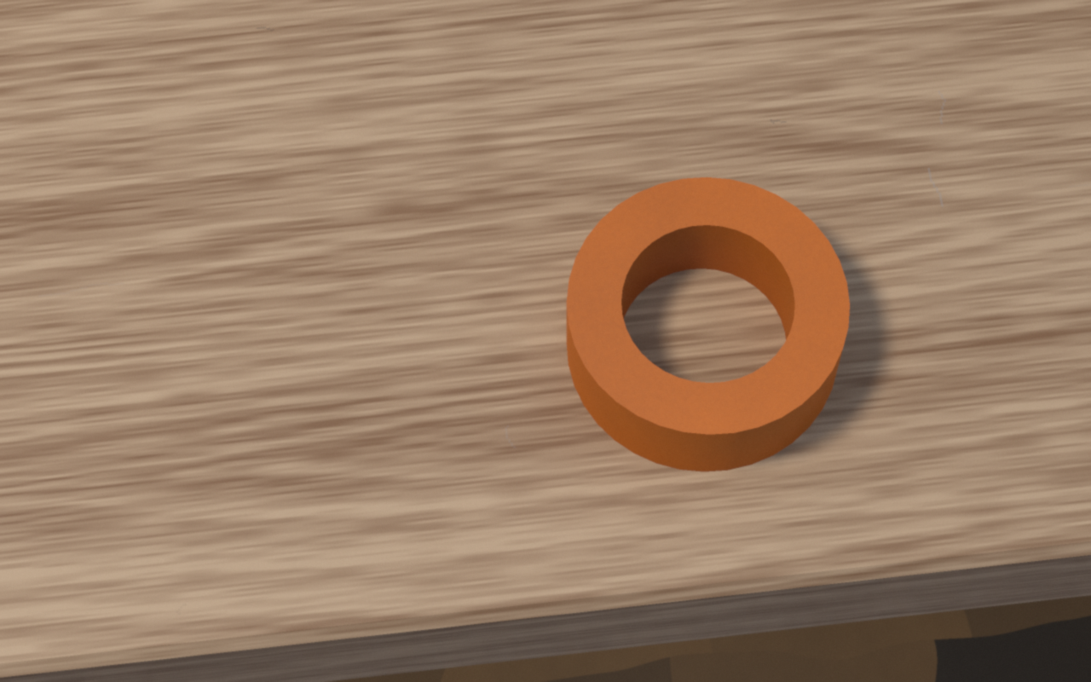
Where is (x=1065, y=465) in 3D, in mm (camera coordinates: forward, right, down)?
(460, 97, 23)

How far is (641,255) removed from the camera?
0.46 meters

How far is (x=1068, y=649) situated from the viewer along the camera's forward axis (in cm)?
133.6

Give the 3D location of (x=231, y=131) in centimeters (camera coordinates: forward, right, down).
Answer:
(49.0, -6.3, -4.2)

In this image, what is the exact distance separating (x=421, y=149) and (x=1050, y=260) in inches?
4.92

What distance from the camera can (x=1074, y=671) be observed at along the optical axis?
133.1cm

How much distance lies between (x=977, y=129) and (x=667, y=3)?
0.07 metres

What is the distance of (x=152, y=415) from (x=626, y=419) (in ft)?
0.30

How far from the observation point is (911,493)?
45.8 centimetres

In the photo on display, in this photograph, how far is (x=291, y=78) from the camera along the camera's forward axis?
49.5cm

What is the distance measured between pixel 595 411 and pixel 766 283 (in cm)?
4.2

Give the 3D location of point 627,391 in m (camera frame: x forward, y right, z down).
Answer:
(0.446, 0.015, 0.009)

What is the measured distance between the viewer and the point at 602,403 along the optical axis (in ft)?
1.49

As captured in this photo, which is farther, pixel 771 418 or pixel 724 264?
pixel 724 264

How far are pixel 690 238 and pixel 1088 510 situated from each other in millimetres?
90

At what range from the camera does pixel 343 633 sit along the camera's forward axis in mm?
449

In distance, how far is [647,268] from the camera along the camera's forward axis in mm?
468

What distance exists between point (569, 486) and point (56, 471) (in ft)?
0.32

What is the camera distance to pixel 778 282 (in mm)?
464
